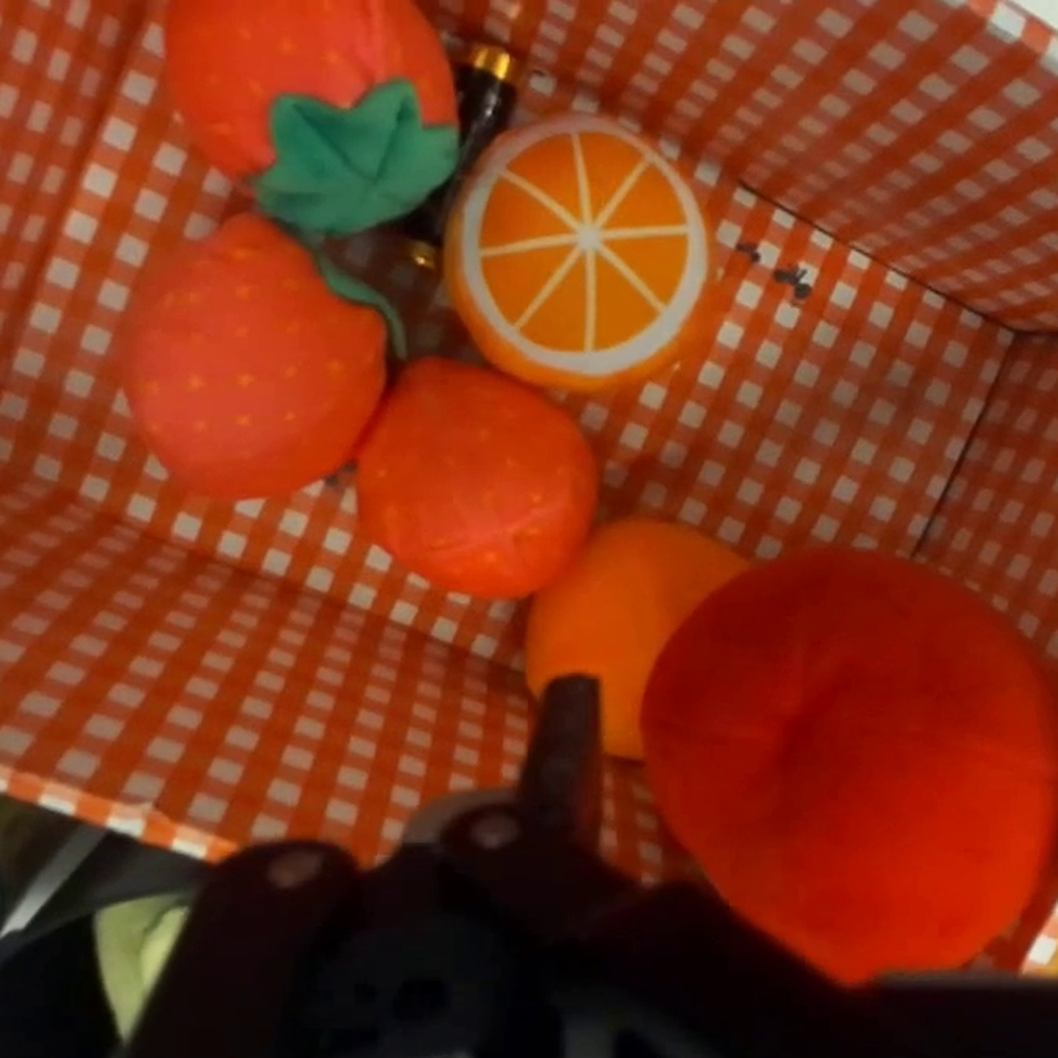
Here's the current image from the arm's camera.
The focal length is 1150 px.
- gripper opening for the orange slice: 5.3 centimetres
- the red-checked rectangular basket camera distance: 27.2 centimetres
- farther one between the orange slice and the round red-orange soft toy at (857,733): the orange slice
